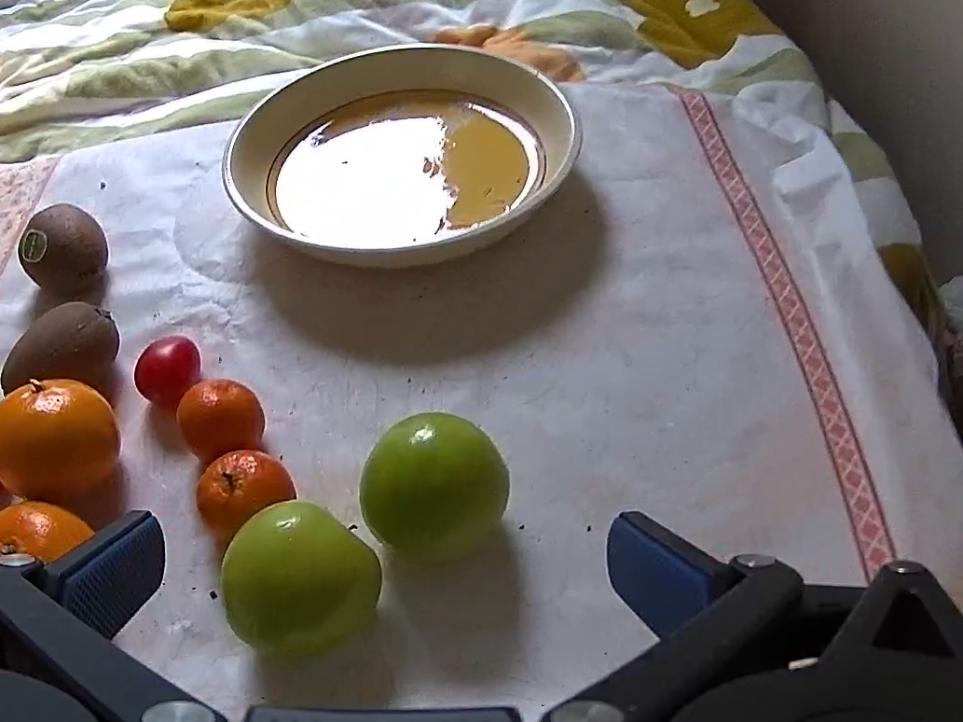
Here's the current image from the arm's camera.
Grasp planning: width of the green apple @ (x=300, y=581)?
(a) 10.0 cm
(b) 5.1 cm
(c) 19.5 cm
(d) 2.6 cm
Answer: b
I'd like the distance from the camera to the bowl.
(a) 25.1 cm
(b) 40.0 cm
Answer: b
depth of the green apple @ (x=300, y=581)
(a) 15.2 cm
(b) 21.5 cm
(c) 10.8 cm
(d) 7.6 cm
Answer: b
